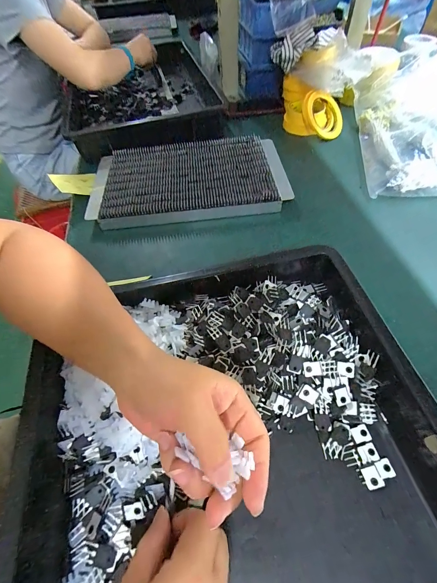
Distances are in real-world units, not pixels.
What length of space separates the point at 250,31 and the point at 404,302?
777mm

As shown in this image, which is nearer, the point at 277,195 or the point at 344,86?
the point at 277,195

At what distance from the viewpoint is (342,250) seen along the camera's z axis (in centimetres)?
43.0

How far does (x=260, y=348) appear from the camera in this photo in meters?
0.31

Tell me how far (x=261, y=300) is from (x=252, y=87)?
2.474ft

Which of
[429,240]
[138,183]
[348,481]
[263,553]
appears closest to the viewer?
[263,553]

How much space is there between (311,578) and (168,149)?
0.68 metres

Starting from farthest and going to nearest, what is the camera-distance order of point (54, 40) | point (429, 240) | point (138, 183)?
point (54, 40) → point (138, 183) → point (429, 240)

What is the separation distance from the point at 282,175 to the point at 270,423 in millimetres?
415

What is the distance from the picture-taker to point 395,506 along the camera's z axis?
25.4 cm

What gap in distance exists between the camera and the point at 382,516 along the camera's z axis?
0.824 feet

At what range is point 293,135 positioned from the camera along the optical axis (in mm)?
686

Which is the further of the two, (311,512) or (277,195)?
(277,195)

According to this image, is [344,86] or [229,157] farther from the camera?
[344,86]

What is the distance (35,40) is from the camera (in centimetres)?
67.6

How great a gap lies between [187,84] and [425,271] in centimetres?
83.5

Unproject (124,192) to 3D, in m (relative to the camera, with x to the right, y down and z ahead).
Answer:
(-0.176, -0.185, 0.512)

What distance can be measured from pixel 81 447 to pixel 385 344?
339mm

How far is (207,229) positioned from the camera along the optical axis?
497 mm

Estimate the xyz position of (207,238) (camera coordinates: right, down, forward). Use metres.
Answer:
(-0.020, -0.098, 0.500)

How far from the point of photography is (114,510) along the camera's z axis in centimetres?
25.8

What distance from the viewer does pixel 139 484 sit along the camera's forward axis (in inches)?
10.43

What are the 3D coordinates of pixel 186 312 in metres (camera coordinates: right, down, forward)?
(-0.039, 0.026, 0.336)
